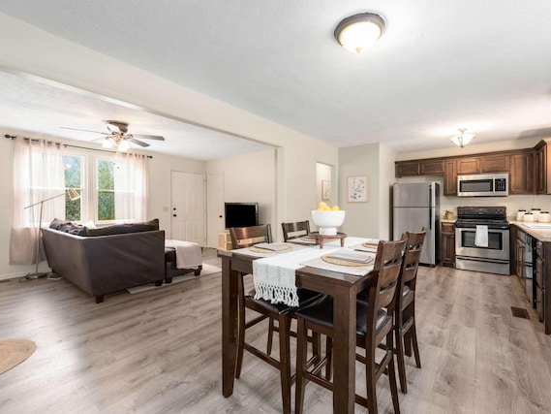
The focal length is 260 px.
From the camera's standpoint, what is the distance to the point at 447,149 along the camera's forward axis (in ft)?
17.0

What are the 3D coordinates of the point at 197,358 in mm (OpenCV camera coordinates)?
(-609, 1176, 2054)

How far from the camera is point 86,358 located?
6.72ft

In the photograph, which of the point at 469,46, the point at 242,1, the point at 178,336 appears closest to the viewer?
the point at 242,1

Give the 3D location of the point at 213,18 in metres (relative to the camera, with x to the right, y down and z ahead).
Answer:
(-0.38, -1.16, 1.63)

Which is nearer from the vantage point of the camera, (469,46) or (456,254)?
(469,46)

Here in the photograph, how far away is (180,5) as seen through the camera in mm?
1519

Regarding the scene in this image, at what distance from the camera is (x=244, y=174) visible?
6393 millimetres

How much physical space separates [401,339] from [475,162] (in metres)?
4.58

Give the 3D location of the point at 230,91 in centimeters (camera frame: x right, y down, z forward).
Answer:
(-45, -117, 267)

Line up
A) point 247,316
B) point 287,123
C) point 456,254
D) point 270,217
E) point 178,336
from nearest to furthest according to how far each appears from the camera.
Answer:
1. point 178,336
2. point 247,316
3. point 287,123
4. point 456,254
5. point 270,217

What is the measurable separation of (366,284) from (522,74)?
8.08 feet

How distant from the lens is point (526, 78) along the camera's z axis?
7.63 ft

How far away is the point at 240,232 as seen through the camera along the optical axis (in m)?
2.02

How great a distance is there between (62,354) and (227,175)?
508cm

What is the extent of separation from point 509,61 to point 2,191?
6509 millimetres

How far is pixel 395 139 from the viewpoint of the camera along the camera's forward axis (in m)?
4.55

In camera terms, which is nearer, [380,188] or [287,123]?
[287,123]

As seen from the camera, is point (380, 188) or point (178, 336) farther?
point (380, 188)

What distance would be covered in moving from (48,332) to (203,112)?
2538mm

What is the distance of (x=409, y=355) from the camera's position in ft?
6.54

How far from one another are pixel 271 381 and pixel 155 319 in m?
1.53

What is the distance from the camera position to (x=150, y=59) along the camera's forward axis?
2.09 m
